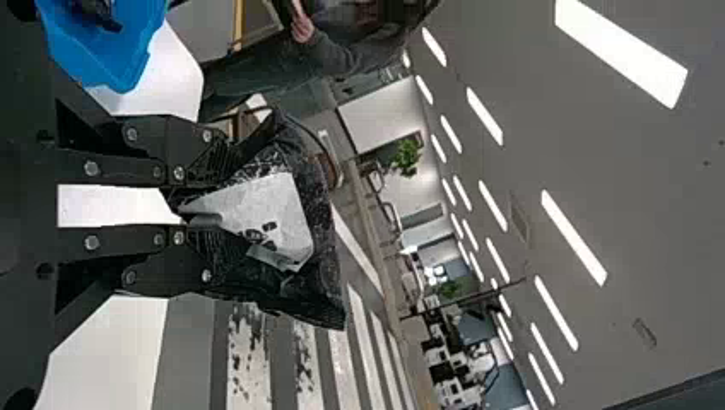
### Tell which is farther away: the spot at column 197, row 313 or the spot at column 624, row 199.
The spot at column 624, row 199

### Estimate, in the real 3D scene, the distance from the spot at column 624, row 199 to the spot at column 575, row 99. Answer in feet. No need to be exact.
3 ft

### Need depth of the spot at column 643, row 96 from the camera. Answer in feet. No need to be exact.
8 ft

